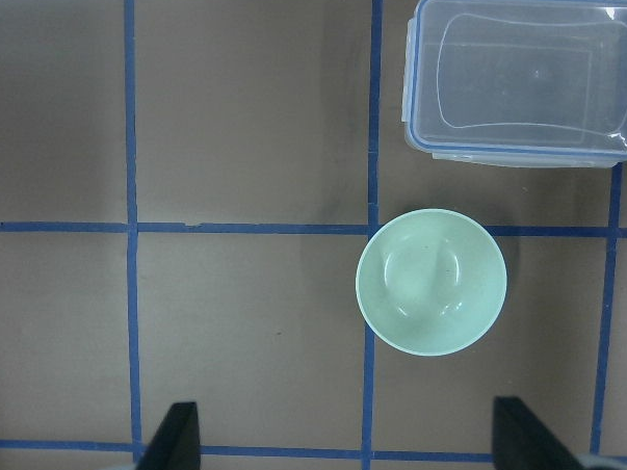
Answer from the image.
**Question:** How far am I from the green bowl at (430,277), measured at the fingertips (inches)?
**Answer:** Approx. 13.3 inches

